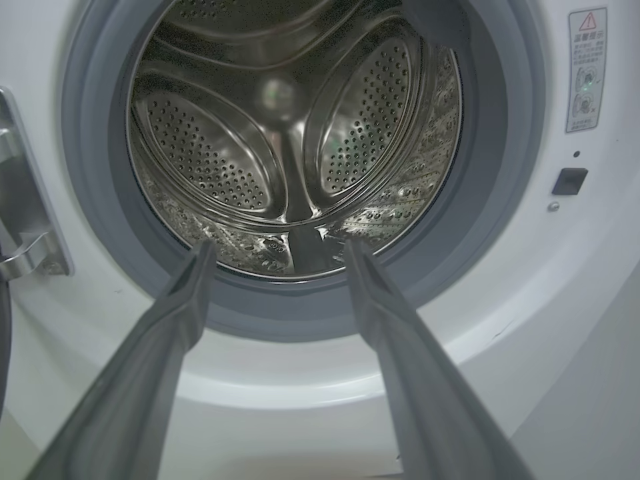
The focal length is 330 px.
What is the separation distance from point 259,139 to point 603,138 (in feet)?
1.56

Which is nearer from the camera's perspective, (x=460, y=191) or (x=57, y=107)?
(x=57, y=107)

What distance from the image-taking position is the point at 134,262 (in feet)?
0.84

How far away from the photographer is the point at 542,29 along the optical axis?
212mm

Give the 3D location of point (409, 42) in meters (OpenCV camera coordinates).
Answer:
(0.149, -0.332, 0.556)

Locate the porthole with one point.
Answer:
[275, 250]

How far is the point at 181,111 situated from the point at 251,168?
161 mm

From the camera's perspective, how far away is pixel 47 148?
0.648 feet

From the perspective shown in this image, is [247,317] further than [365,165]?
No

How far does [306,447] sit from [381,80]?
1.910 feet

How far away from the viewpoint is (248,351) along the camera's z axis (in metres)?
0.33

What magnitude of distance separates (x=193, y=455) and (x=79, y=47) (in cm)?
43.7

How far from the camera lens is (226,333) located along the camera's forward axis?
1.036 feet

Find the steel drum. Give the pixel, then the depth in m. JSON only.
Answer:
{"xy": [289, 133], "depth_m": 0.594}

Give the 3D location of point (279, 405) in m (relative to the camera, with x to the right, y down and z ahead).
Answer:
(-0.045, 0.180, 0.359)

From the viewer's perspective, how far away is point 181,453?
1.274 ft

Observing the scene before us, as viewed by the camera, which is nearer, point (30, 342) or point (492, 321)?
point (30, 342)

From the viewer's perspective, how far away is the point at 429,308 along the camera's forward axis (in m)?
0.34

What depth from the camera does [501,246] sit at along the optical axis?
1.009ft
